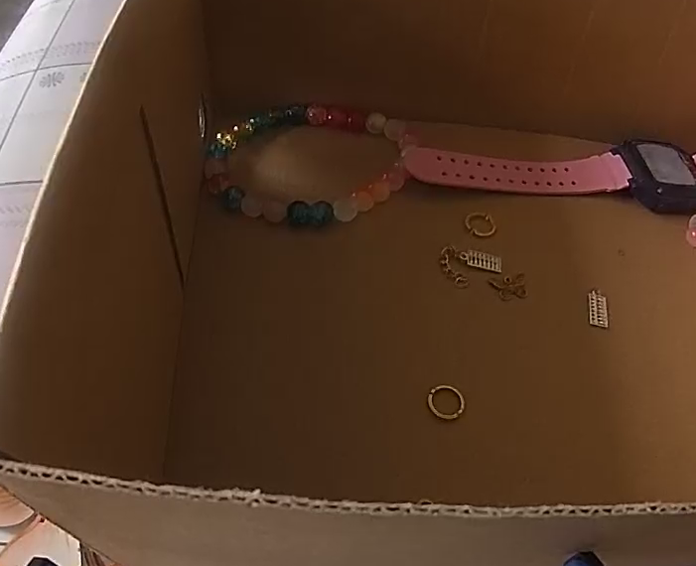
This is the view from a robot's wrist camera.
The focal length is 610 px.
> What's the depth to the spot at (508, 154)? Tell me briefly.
Relative to the camera, the spot at (508, 154) sits at a depth of 11.1 in.
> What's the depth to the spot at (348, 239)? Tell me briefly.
Relative to the camera, the spot at (348, 239) sits at a depth of 9.7 in.
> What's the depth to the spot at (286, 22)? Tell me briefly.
Relative to the camera, the spot at (286, 22) sits at a depth of 9.7 in.
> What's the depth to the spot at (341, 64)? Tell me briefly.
Relative to the camera, the spot at (341, 64) sits at a depth of 10.4 in.
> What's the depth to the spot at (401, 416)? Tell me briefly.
Relative to the camera, the spot at (401, 416) sits at a depth of 8.0 in.
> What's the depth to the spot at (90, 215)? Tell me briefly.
Relative to the camera, the spot at (90, 215) sits at a depth of 4.7 in.
